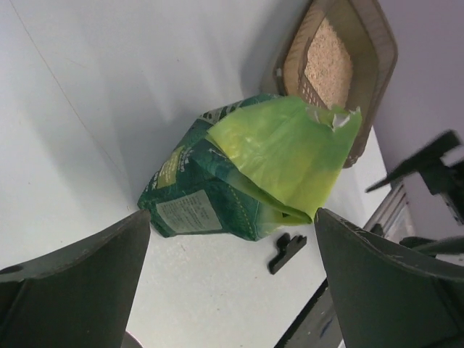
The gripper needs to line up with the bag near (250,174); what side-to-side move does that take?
1.4 cm to the right

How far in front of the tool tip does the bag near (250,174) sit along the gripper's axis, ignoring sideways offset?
5.3 cm

